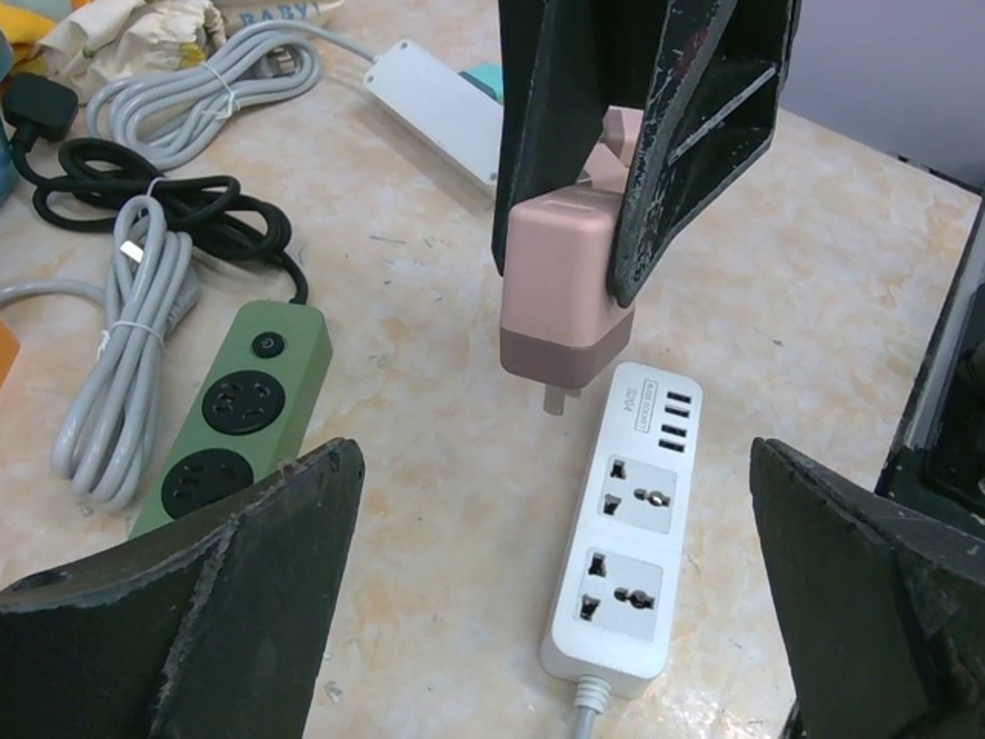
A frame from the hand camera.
Were both items moved onto the same ray from the camera without changing their distances, which would be the occluded one, the plug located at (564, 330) or the white power strip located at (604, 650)? the white power strip
If both were identical tools, which would look larger to this wrist camera, the plug or the white power strip? the plug
